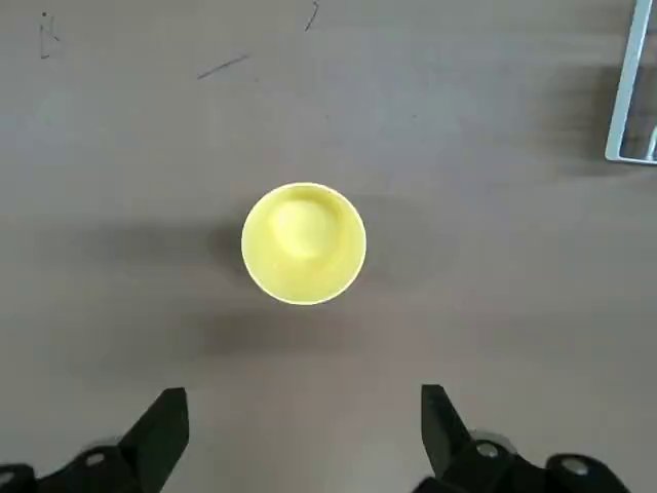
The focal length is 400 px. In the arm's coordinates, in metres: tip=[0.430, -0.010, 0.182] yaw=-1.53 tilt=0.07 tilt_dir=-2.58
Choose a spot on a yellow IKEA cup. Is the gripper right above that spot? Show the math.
Yellow IKEA cup: pixel (305, 245)
Going straight down, the gripper lands at: (311, 308)
Gap right in the picture ≈ -0.005 m
Gap up in the picture ≈ 0.027 m
Picture right, in the arm's axes = (cos(yaw), sin(yaw)) = (cos(-1.53), sin(-1.53)) = (0.041, -0.999)
Picture up, in the arm's axes = (-sin(yaw), cos(yaw)) = (0.999, 0.041)
Move = gap right × picture right + gap up × picture up = -0.005 × (0.041, -0.999) + 0.027 × (0.999, 0.041) = (0.027, 0.006) m
Target = tip + move = (0.430, -0.010) + (0.027, 0.006) = (0.457, -0.004) m
Distance to move = √(0.027² + 0.006²) = 0.028 m
Lined up (within 0.02 m)? 0.028 ≥ 0.02, so no
